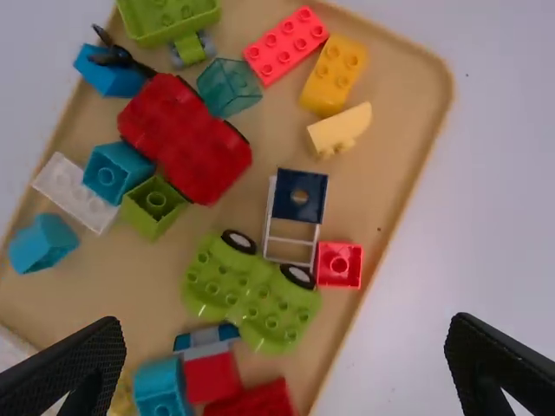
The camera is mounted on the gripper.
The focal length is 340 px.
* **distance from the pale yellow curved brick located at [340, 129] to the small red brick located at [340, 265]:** 10 cm.
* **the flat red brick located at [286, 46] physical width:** 3 cm.
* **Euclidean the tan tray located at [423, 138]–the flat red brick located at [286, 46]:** 13 cm.
